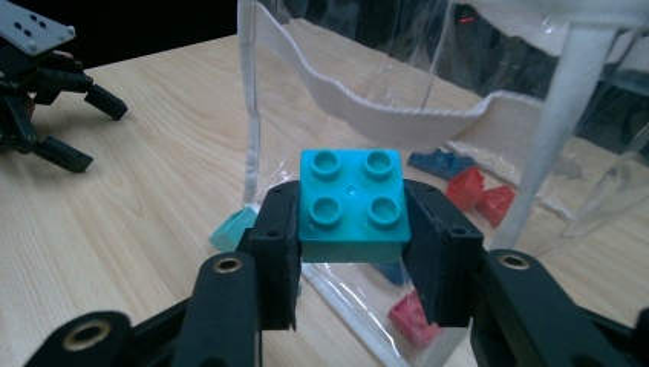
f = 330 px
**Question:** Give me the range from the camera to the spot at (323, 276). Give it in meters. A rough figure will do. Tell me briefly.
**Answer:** The estimated depth of the spot at (323, 276) from the camera is 0.26 meters.

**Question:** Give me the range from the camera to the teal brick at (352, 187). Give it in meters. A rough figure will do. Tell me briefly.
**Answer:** The estimated depth of the teal brick at (352, 187) from the camera is 0.10 meters.

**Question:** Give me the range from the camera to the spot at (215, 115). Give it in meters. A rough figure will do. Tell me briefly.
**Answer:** The estimated depth of the spot at (215, 115) from the camera is 0.41 meters.

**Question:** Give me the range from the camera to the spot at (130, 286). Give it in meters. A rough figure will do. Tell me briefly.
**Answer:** The estimated depth of the spot at (130, 286) from the camera is 0.24 meters.

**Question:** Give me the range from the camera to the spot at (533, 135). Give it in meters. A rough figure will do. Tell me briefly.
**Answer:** The estimated depth of the spot at (533, 135) from the camera is 0.12 meters.

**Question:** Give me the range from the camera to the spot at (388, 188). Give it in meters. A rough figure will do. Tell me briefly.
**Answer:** The estimated depth of the spot at (388, 188) from the camera is 0.10 meters.

